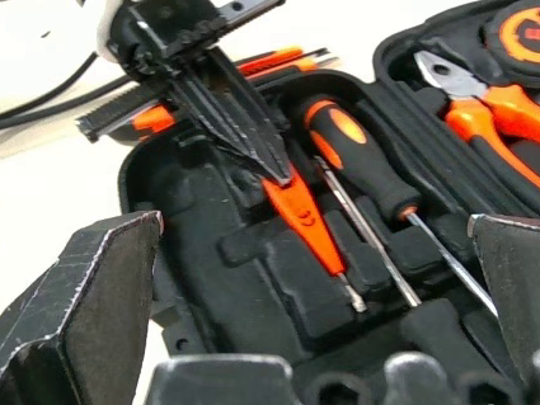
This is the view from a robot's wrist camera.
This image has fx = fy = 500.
1. How far is the spot at x=417, y=246 from where the picture was taken in cm?
20.6 centimeters
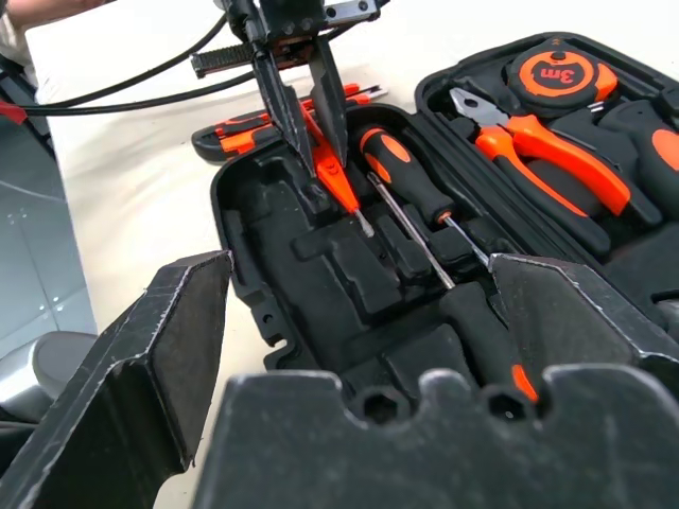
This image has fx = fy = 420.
2. How far is the spot at x=119, y=191 from where the picture was taken in cm?
31.1 centimeters
